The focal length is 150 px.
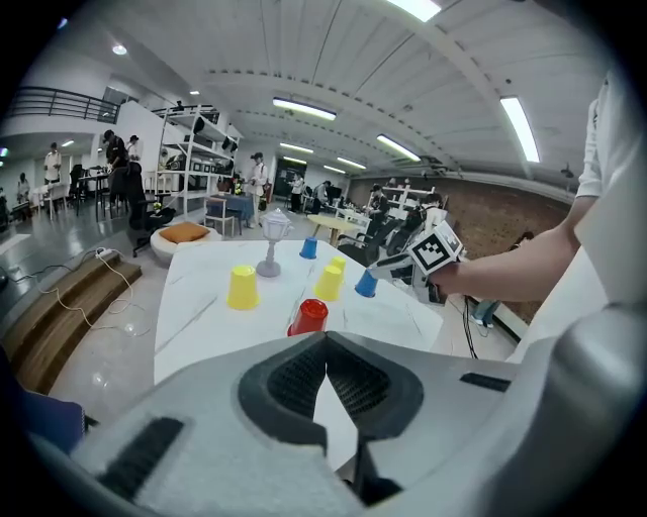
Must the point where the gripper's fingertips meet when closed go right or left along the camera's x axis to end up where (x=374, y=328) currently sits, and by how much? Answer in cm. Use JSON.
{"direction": "right", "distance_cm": 11.5}

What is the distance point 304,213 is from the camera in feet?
17.84

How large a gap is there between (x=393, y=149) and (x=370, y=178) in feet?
5.50

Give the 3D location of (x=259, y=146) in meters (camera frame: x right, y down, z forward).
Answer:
(-2.449, -4.231, 4.790)

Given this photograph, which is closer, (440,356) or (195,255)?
(440,356)

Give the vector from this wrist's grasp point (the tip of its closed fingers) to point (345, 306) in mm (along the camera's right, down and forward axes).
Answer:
(49, 77, 287)

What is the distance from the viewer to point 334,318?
346mm

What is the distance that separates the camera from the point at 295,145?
4718mm

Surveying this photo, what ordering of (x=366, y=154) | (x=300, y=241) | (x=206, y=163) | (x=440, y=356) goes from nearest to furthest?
(x=440, y=356) < (x=300, y=241) < (x=206, y=163) < (x=366, y=154)

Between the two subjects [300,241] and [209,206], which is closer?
[300,241]

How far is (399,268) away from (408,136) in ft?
12.64

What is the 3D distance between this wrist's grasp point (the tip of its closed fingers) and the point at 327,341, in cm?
1.5

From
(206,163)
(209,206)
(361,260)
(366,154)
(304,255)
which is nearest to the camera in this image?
(304,255)

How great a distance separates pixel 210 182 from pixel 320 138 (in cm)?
366.9

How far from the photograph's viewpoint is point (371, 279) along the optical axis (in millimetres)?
457

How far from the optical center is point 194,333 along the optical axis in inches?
8.00

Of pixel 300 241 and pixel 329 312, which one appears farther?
pixel 300 241

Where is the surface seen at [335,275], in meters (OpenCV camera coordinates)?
(0.029, 0.044, 0.389)

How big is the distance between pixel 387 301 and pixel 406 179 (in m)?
5.10

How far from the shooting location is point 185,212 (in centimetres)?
179.6

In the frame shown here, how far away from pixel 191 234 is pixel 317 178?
478.6cm

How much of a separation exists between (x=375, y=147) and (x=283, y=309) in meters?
5.43

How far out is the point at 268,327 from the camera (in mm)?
275

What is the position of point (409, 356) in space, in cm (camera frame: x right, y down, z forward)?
(4.3, 5.0, 6.3)

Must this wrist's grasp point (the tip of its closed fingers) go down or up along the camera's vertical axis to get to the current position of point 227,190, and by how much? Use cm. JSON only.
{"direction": "up", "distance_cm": 136.3}

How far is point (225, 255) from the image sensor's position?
46.1cm

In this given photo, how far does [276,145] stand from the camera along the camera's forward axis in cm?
483.8
